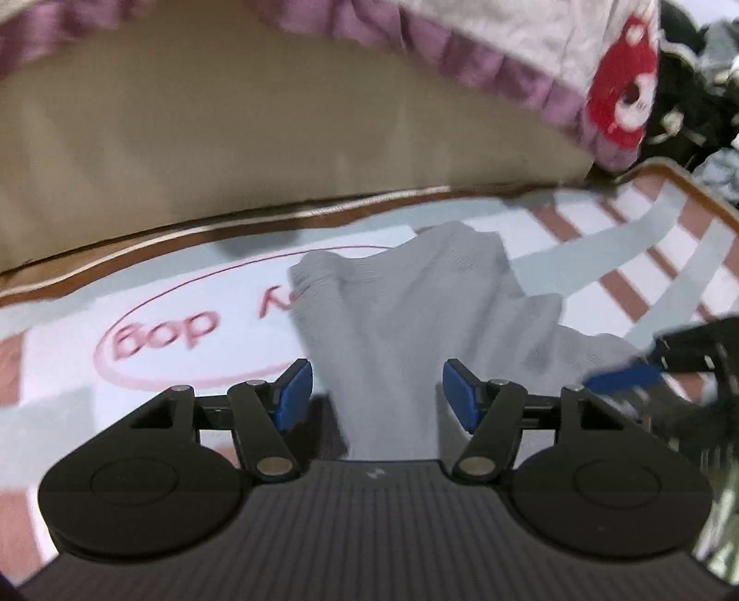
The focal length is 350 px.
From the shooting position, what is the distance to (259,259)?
28.5 centimetres

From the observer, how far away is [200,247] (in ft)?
0.926

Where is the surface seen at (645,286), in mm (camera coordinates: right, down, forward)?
(382, -11, 378)

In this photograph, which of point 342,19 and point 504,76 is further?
point 504,76

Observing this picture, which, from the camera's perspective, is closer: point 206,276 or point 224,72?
point 224,72

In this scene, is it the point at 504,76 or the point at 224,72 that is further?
the point at 504,76

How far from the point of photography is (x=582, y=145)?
1.392ft

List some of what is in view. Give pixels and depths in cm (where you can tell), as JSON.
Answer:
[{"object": "pink oval logo", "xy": [194, 328], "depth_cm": 23.2}, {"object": "purple frill", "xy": [508, 70], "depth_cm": 25.7}, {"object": "tan padded wall", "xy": [231, 139], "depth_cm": 24.5}, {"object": "grey ribbed garment", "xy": [416, 319]}]

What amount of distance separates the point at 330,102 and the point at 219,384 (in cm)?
23.2

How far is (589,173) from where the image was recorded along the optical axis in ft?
1.728

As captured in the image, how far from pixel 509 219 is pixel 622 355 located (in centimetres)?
21.2

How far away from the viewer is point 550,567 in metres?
0.035

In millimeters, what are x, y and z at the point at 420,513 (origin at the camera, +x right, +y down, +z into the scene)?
(8, 37, 50)

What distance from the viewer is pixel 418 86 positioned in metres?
0.274

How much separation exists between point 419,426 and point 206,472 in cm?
15.6

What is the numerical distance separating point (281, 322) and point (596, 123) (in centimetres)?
49.6

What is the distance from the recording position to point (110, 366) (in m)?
0.196

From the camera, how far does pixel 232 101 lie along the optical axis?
0.723 feet
